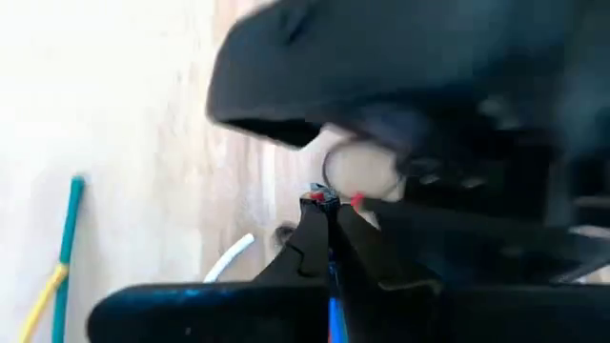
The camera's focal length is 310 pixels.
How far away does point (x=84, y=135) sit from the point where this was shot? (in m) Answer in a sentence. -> From the viewpoint of this photo, point (x=84, y=135) is 0.176 meters away.
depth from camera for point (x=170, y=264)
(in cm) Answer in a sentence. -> In camera coordinates, point (x=170, y=264) has a depth of 16.7 centimeters.
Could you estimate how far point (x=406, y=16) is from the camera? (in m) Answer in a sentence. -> From the viewpoint of this photo, point (x=406, y=16) is 0.035 meters away.
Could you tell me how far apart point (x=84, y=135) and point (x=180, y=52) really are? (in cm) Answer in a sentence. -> The segment joining point (x=84, y=135) and point (x=180, y=52) has a length of 7.7 centimeters.
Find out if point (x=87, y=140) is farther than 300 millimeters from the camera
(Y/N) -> N
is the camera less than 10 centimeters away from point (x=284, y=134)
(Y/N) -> Y
